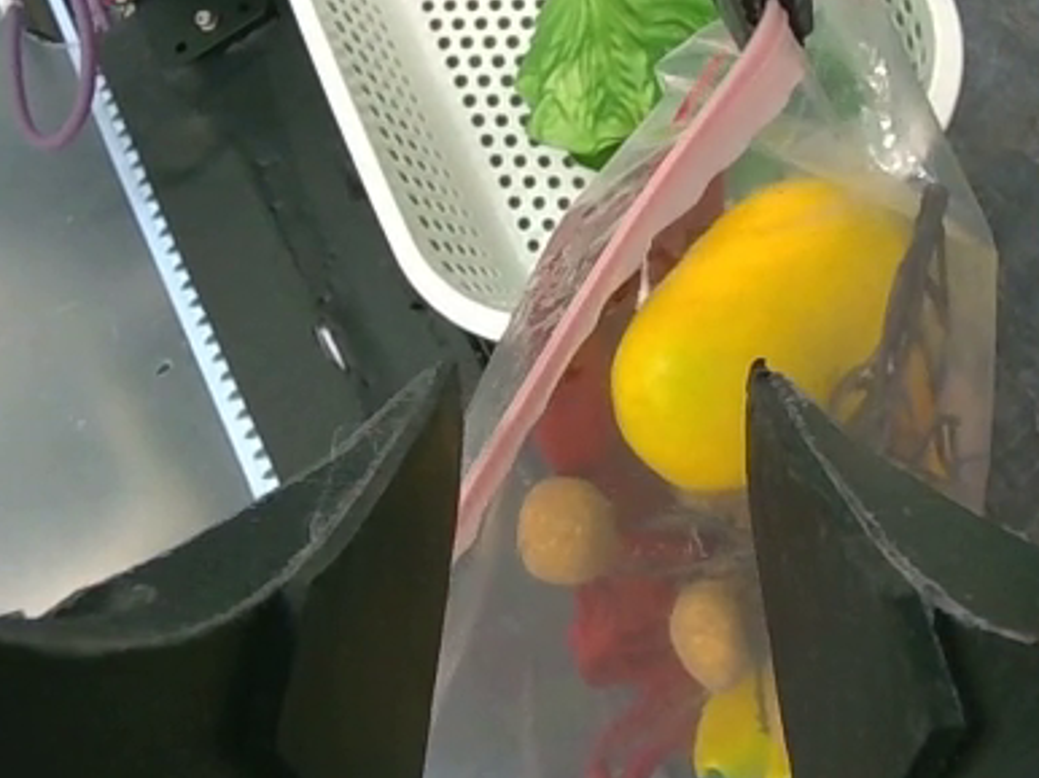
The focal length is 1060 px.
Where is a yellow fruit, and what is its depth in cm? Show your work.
Location: (779, 286)
Edges: (635, 449), (875, 205)
Apparent span = sqrt((875 - 635)^2 + (449 - 205)^2) = 342 px
Actual span ≈ 7.7 cm
Depth = focal length * actual span / apparent span = 1060 * 7.7 / 342 = 23.9 cm
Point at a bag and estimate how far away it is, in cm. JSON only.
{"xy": [787, 219], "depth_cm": 23.7}
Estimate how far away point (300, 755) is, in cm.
7.4
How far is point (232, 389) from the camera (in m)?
0.515
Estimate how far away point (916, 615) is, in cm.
7.1
